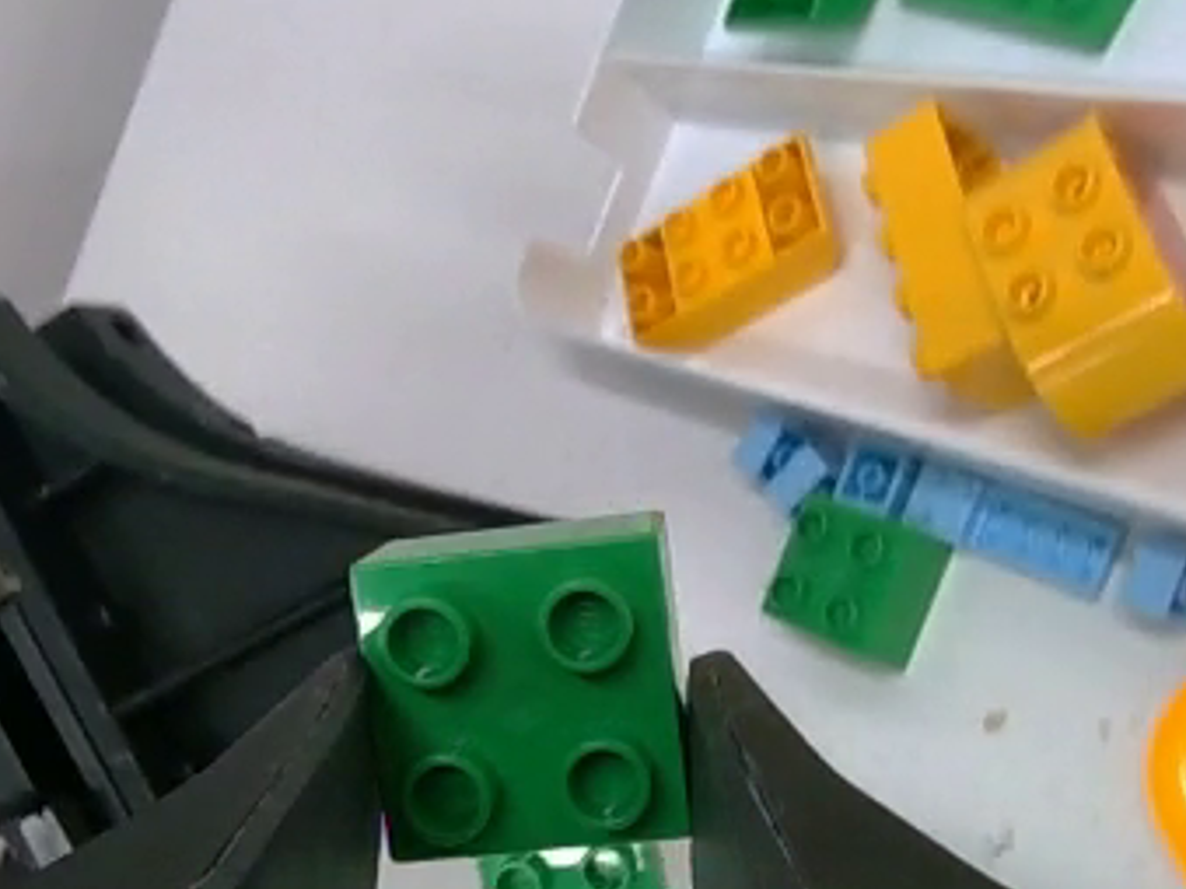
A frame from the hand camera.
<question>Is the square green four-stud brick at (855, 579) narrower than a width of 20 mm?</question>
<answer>no</answer>
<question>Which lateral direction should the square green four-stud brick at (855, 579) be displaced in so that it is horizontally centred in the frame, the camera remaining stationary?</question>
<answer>left</answer>
